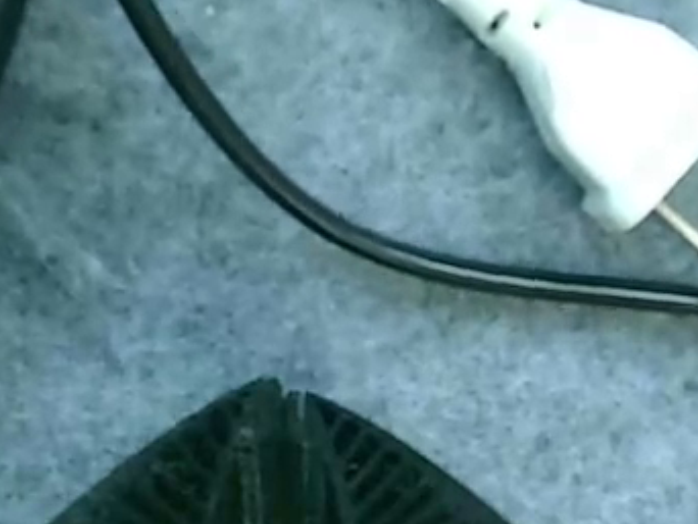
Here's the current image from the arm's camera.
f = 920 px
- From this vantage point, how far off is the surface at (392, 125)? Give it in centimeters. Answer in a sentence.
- The surface at (392, 125) lies at roughly 13.0cm from the camera.
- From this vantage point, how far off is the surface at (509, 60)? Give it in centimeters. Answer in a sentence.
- The surface at (509, 60) lies at roughly 12.4cm from the camera.
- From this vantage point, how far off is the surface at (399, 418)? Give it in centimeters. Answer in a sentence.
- The surface at (399, 418) lies at roughly 13.2cm from the camera.
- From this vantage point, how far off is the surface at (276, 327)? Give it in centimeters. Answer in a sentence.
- The surface at (276, 327) lies at roughly 13.2cm from the camera.
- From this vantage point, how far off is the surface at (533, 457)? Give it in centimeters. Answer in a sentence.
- The surface at (533, 457) lies at roughly 13.1cm from the camera.
